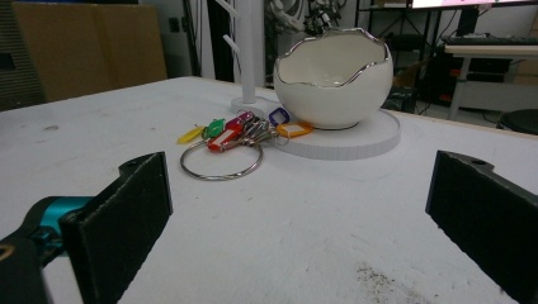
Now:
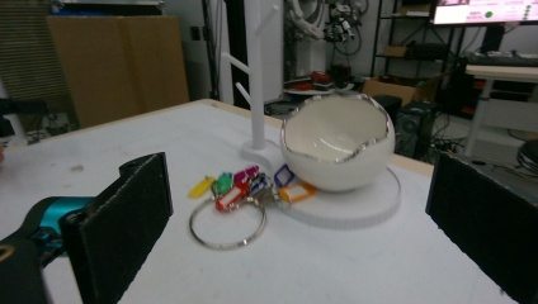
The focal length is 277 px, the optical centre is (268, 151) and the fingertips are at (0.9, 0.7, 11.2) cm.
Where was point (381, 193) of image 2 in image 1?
[381, 127]
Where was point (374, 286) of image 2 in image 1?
[385, 200]
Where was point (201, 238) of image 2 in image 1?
[194, 172]
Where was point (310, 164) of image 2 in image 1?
[308, 90]
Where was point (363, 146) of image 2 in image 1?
[360, 71]
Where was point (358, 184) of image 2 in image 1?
[357, 117]
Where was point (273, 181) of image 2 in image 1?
[268, 120]
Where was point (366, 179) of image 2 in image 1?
[364, 112]
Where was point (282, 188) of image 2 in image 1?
[278, 125]
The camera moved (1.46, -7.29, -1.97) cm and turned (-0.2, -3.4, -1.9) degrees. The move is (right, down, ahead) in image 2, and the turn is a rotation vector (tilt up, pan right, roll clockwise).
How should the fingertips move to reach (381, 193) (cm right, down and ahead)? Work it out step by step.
Same point in image 1: (381, 127)
Lens distortion: small
Without the rotation = (381, 127) rotated by (0.2, 3.4, 1.9) degrees = (401, 130)
Parallax in y = 130 - 193 = -63 px
Pixels from centre = 130 - 151 = -21 px
Depth = (focal length · move down - pixels from centre · move ahead) / parallax = (277 · (-7.29) - (-21) · (-1.97)) / (-63) = (-2019.33 - 41.37) / (-63) = -2060.7 / (-63) = 32.7 cm
Right of the camera = (x - centre x) · depth / focal length = (381 - 268) · 32.7 / 277 = 13.3 cm
Down from the camera = (y - centre y) · depth / focal length = (193 - 151) · 32.7 / 277 = 5.0 cm
From the fingertips = (right, down, depth) - fingertips = (13.3, 5.0, 32.7) - (0.9, 0.7, 11.2) = (12.4, 4.3, 21.5) cm
If I closed now, would that point be between the fingertips? no
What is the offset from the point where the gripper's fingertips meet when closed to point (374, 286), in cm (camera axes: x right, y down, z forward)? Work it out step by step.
Same point in image 1: (385, 200)
Lens distortion: small
Without the rotation = (385, 200) rotated by (0.2, 3.4, 1.9) degrees = (403, 205)
Parallax in y = 205 - 286 = -81 px
Pixels from centre = 205 - 151 = 54 px
Depth = (focal length · move down - pixels from centre · move ahead) / parallax = (277 · (-7.29) - 54 · (-1.97)) / (-81) = (-2019.33 - (-106.38)) / (-81) = -1912.95 / (-81) = 23.6 cm
Right of the camera ≈ 9.1 cm
Down from the camera ≈ 11.7 cm
From the fingertips = (right, down, depth) - fingertips = (9.1, 11.7, 23.6) - (0.9, 0.7, 11.2) = (8.2, 11.0, 12.4) cm
If I closed now, would that point be between the fingertips? no
